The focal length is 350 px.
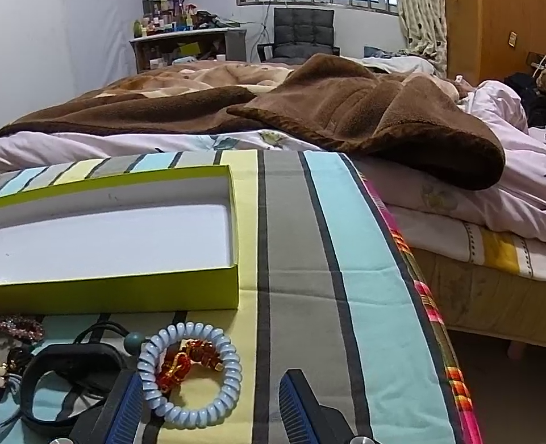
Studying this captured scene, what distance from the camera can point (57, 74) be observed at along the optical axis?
60.27 inches

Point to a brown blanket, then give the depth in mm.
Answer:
(325, 115), 652 mm

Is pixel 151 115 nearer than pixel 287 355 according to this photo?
No

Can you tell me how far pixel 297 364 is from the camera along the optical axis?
0.178 m

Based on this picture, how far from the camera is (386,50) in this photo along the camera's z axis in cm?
229.3

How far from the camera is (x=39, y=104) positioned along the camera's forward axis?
1446 mm

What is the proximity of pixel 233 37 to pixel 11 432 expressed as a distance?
2526 millimetres

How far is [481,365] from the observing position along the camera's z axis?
0.622m

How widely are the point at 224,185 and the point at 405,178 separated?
34.9 centimetres

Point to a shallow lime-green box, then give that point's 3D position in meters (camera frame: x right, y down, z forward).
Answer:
(75,294), at (-0.122, 0.042, 0.189)

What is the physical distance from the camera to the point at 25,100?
4.419ft

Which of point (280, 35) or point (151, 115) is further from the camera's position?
point (280, 35)

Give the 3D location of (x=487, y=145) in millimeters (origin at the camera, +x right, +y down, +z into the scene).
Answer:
(327, -130, 450)

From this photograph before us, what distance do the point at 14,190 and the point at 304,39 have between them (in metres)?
2.363

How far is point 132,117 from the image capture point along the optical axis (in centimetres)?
74.0

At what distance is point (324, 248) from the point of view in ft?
0.882

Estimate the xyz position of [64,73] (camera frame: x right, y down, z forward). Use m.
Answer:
(-1.091, -0.898, 1.586)

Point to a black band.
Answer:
[66, 388]

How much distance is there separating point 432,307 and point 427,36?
8.148 feet

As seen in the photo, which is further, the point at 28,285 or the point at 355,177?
the point at 355,177

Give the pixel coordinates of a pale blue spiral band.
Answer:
(190, 383)
